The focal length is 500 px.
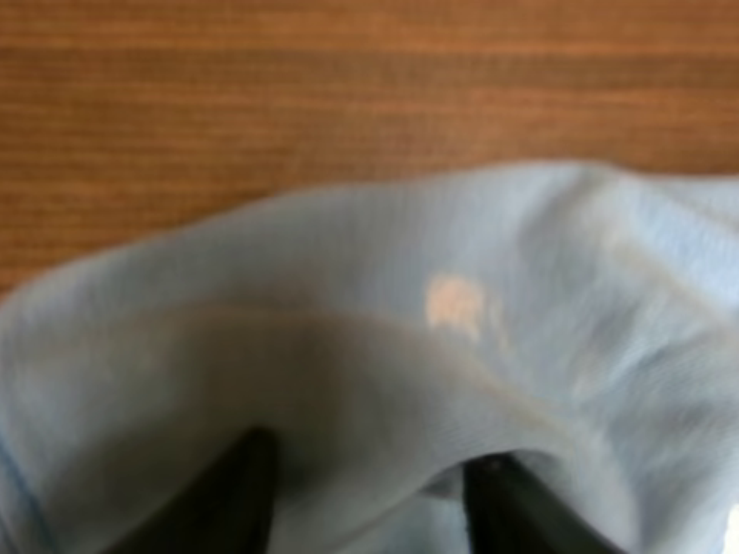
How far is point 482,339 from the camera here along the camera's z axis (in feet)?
0.391

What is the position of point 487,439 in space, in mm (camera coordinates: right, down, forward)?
(26, 35, 108)

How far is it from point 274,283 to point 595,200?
8.1 centimetres

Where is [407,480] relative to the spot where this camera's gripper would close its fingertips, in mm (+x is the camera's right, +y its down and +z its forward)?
(8, 10, 12)

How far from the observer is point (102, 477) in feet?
0.354

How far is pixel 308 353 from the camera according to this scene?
0.374 ft

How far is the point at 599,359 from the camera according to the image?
118mm

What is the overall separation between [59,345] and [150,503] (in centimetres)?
4.0

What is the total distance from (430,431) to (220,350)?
0.050 meters

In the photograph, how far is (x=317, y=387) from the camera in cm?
11.2

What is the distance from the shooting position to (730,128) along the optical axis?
139mm

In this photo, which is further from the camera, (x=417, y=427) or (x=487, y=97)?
(x=487, y=97)

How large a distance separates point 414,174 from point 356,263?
3.1 centimetres

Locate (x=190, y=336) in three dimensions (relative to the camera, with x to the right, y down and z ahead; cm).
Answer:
(-4.1, 1.3, 11.3)

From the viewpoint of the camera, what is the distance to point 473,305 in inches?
4.74

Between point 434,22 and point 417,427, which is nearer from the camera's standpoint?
point 417,427

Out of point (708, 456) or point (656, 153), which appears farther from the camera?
point (656, 153)

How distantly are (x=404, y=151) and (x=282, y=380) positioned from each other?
66mm

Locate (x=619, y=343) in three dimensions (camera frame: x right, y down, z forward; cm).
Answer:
(5.9, 1.6, 11.8)

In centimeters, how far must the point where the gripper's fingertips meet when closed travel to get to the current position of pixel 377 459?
1.4

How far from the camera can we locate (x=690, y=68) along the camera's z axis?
0.459 ft

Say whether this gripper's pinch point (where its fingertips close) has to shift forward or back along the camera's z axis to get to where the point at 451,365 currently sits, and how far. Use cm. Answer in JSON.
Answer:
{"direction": "forward", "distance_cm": 1.9}

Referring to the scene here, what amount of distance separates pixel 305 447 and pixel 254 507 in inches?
1.28

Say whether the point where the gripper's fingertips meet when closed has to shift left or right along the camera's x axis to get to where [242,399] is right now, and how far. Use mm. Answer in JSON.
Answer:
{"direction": "left", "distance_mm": 28}

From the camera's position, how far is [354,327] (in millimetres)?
116
